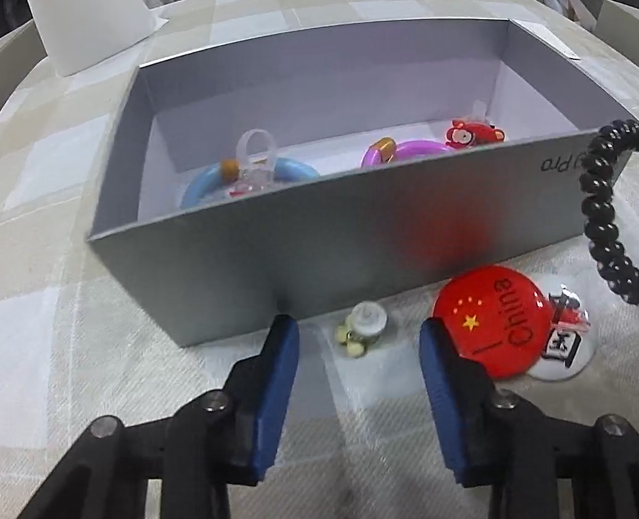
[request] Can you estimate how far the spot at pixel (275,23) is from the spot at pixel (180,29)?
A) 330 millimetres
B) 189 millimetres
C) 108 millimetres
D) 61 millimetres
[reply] C
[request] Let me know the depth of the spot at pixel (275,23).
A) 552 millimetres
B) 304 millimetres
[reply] B
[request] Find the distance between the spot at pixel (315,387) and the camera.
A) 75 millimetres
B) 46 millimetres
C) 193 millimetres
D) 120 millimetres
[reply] D
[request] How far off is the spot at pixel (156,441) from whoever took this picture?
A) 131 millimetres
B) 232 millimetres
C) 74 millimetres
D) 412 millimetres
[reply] C
